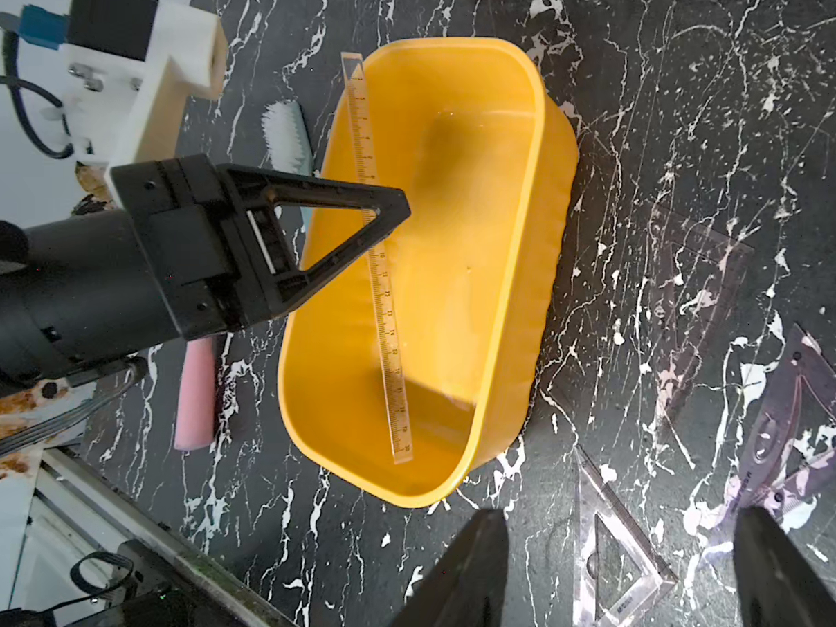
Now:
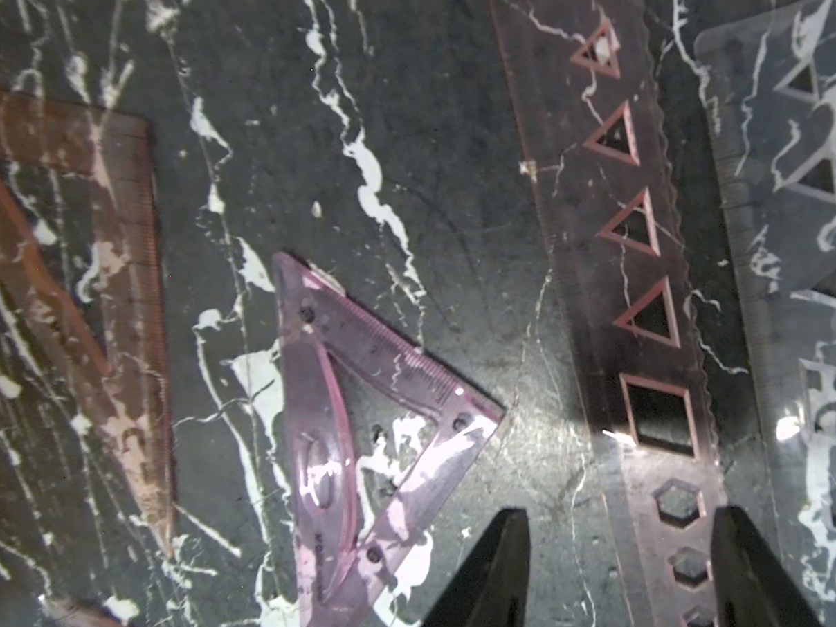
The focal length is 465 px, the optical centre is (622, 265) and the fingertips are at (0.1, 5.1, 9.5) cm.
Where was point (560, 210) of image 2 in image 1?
out of view
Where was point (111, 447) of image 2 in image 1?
[656, 384]
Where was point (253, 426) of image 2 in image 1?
[737, 401]
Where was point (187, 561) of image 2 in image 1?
[661, 460]
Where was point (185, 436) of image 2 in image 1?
[697, 393]
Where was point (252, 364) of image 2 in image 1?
[753, 370]
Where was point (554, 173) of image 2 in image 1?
out of view
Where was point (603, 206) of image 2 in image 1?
out of view
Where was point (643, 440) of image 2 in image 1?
out of view
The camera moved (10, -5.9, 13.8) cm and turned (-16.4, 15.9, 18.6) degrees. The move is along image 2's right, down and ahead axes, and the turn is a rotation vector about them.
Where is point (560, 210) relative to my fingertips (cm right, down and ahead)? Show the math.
Match in image 1: out of view, so can't triangulate
Depth by eye ≈ 10.7 cm
Right of the camera = (x - centre x) × depth / focal length = (560 - 622) × 10.7 / 465 = -1.4 cm
Down from the camera = (y - centre y) × depth / focal length = (210 - 265) × 10.7 / 465 = -1.3 cm
Offset = (right, down, depth) - fingertips = (-1.4, -1.3, 10.7) - (0.1, 5.1, 9.5) = (-1.5, -6.4, 1.2) cm
Between the fingers? no
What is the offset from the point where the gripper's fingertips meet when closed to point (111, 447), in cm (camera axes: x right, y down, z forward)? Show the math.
Match in image 1: (656, 384)
Lens distortion: small
Corrected for the turn = (656, 384) rotated by (16.4, -15.9, -18.6) degrees = (542, 255)
Disparity in x = 542 - 111 = 431 px
Pixels from centre = 542 - 622 = -80 px
Depth = (focal length × move right - pixels from centre × move ahead) / disparity = (465 × 10 - (-80) × 13.8) / 431 = (4650 - (-1104)) / 431 = 5754 / 431 = 13.4 cm
Right of the camera ≈ -14.8 cm
Down from the camera ≈ 4.9 cm
Offset = (right, down, depth) - fingertips = (-14.8, 4.9, 13.4) - (0.1, 5.1, 9.5) = (-14.9, -0.2, 3.9) cm
Between the fingers? no
